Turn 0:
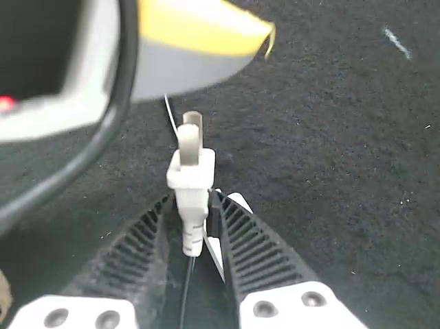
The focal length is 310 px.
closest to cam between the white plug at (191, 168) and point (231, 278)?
point (231, 278)

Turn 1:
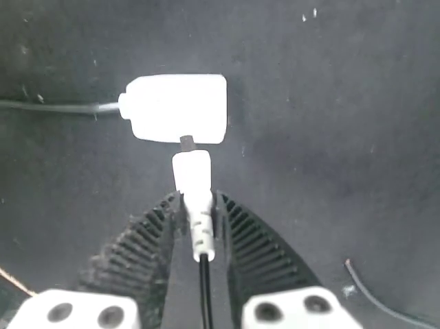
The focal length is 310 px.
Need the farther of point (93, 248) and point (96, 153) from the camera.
point (93, 248)

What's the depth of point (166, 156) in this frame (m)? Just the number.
0.192

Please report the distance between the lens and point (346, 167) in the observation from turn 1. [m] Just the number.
0.188

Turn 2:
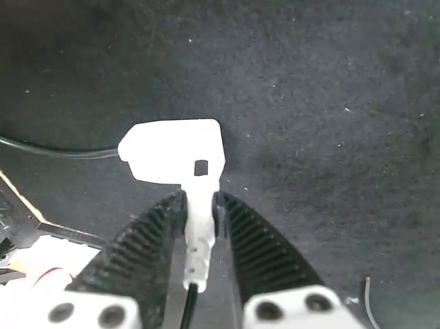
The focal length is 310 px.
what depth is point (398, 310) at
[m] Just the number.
0.235

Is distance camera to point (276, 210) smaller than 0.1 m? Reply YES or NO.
NO

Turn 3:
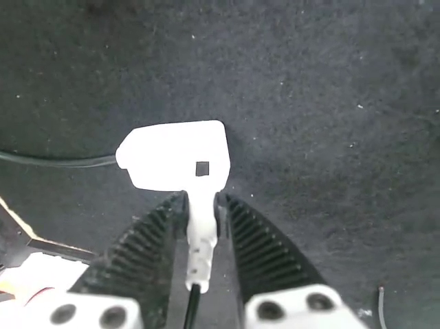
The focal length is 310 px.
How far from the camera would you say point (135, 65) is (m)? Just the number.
0.145

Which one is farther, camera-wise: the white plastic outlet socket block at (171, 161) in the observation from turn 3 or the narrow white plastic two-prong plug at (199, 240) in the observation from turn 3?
white plastic outlet socket block

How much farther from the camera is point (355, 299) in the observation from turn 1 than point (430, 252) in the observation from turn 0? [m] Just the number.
0.036

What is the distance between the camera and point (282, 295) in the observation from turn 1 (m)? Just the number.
0.078

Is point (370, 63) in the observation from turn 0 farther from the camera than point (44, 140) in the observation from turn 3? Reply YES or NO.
YES

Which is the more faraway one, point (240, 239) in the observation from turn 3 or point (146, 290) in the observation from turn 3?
point (240, 239) in the observation from turn 3

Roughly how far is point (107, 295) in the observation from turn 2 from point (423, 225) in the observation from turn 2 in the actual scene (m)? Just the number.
0.182

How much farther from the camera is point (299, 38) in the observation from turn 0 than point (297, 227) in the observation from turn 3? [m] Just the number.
0.061

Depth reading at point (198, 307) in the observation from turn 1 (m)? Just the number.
0.255

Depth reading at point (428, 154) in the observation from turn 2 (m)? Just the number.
0.156

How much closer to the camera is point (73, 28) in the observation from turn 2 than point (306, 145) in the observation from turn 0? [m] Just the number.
0.072

